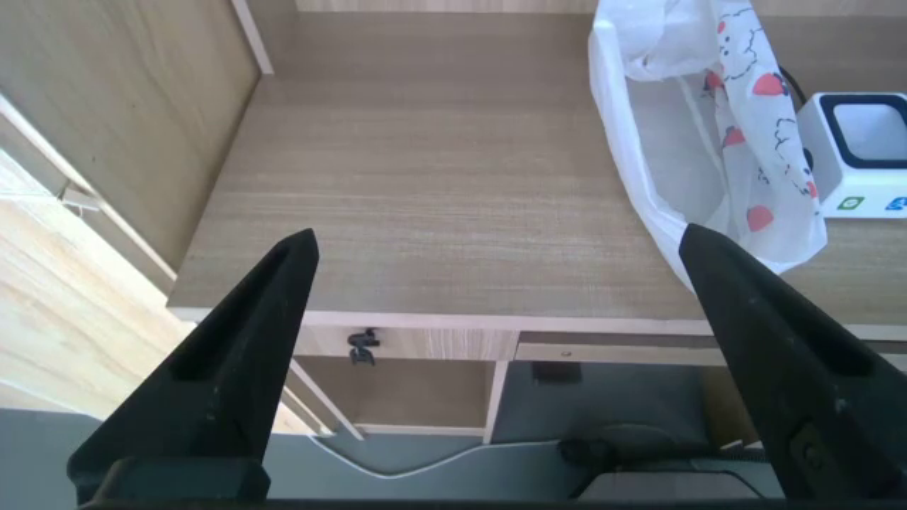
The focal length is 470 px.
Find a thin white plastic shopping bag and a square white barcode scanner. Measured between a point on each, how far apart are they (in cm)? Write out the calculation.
Thin white plastic shopping bag: at (690, 94), depth ≈ 56.5 cm
Square white barcode scanner: at (852, 122), depth ≈ 46.0 cm
Difference in the image plane ≈ 12.4 cm
Depth difference = 56.5 - 46.0 = 10.5 cm
Straight-line distance = √(difference in the image plane² + depth difference²) = √(12.4² + 10.5²) = 16.2 cm
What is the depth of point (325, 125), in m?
0.55
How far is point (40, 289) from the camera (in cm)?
47.2
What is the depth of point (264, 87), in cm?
58.3
